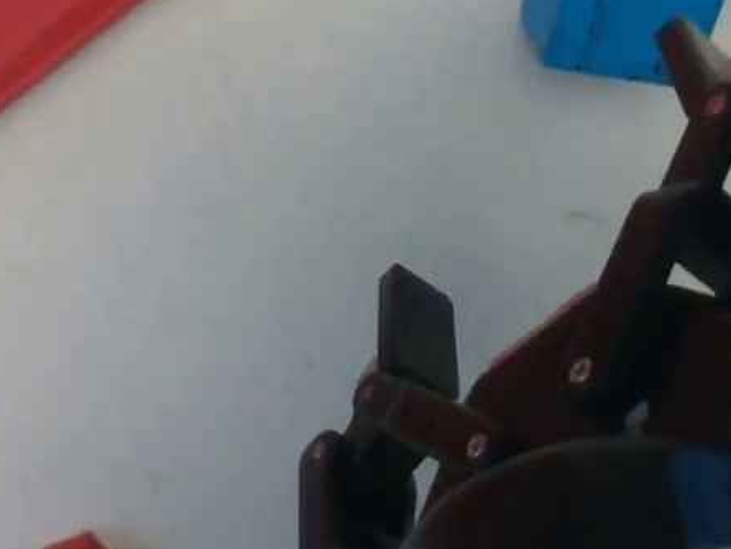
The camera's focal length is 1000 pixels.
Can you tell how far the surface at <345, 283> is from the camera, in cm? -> 40.7
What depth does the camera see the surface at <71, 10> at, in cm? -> 34.7
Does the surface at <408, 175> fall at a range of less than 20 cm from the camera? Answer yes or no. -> No.
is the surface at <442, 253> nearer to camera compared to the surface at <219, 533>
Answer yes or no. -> Yes.
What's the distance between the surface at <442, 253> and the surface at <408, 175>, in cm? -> 3.8
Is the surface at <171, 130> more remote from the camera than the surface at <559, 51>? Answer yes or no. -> Yes.
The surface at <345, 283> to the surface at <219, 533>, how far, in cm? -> 15.7
